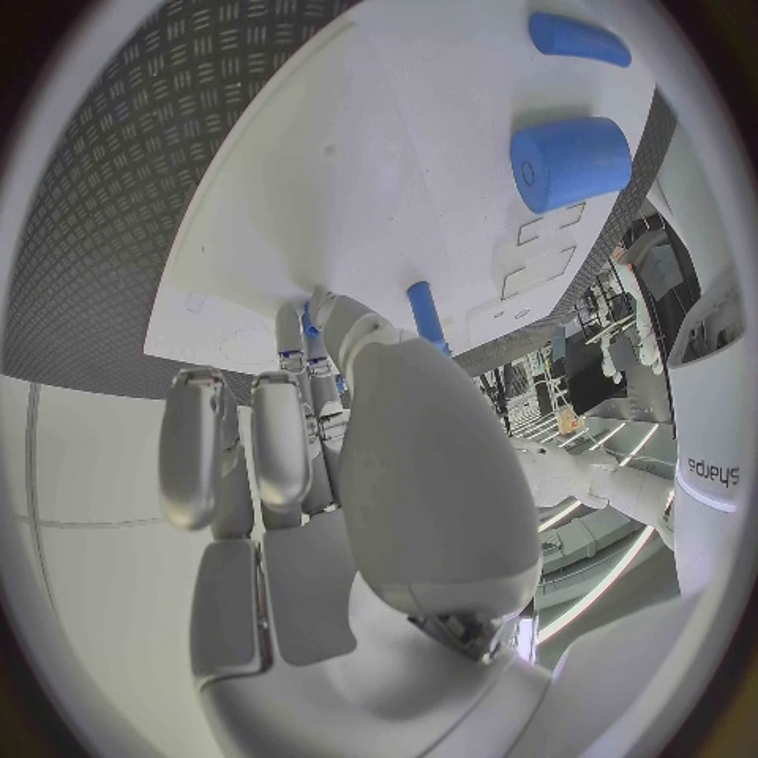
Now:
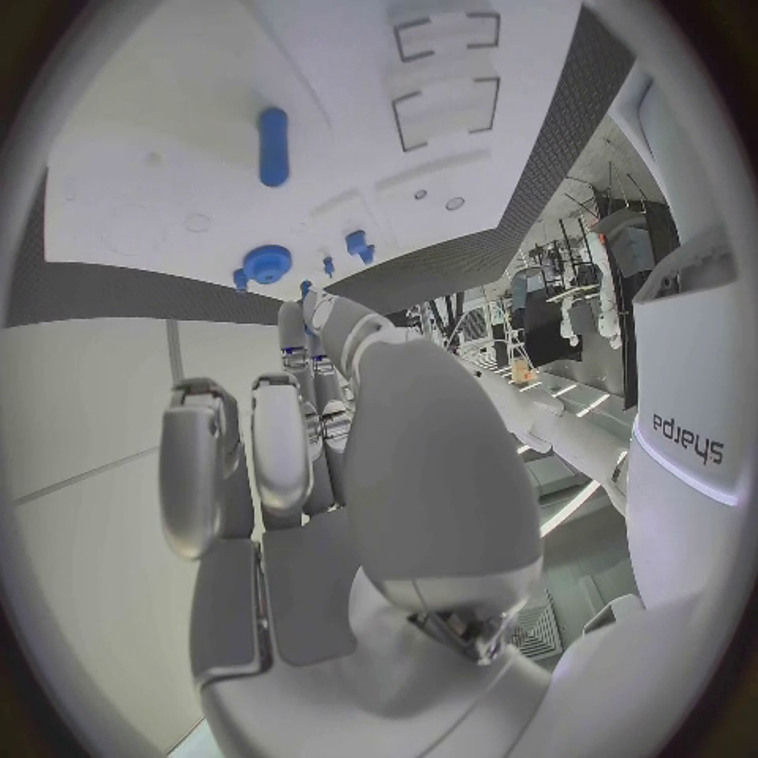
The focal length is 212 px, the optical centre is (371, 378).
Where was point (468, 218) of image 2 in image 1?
[528, 317]
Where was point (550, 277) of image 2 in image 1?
[586, 318]
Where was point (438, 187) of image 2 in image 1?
[513, 307]
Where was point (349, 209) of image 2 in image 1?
[442, 330]
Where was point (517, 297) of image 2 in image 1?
[557, 347]
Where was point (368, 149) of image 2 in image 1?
[471, 293]
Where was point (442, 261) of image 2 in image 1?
[500, 346]
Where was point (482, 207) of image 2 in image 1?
[540, 310]
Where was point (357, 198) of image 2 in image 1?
[451, 323]
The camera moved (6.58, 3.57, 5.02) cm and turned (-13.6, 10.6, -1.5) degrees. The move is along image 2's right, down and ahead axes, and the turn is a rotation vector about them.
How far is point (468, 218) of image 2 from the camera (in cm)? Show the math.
In image 1: (528, 317)
Lens distortion: too large to triangulate
Depth ~ 23.9 cm
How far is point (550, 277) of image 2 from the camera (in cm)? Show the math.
In image 1: (586, 318)
Lens distortion: too large to triangulate
Depth ~ 174.6 cm
